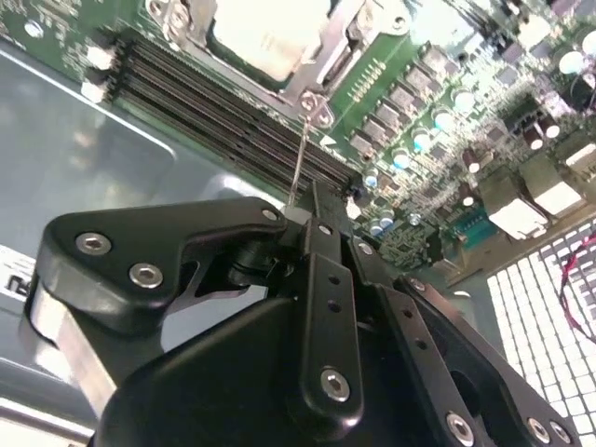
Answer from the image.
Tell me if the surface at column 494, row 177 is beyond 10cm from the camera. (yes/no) yes
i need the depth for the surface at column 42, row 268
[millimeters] It's roughly 70mm from the lens.
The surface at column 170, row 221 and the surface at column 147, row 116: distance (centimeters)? It's about 14.2cm.
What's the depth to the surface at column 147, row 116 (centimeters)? The depth is 20.7cm.
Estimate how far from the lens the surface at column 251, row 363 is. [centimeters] Depth: 7.0cm.
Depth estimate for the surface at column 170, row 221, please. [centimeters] The depth is 8.9cm.
